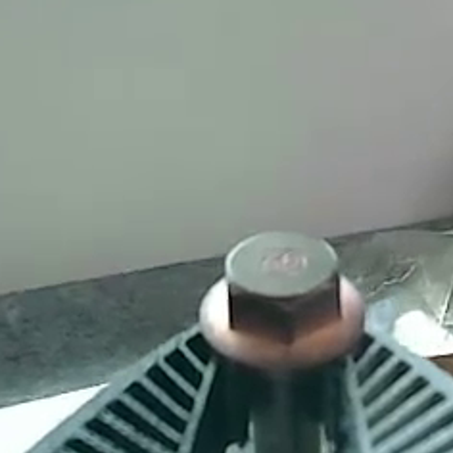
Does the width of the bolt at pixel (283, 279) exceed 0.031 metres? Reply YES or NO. NO
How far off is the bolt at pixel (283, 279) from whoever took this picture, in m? Maybe 0.124 metres.
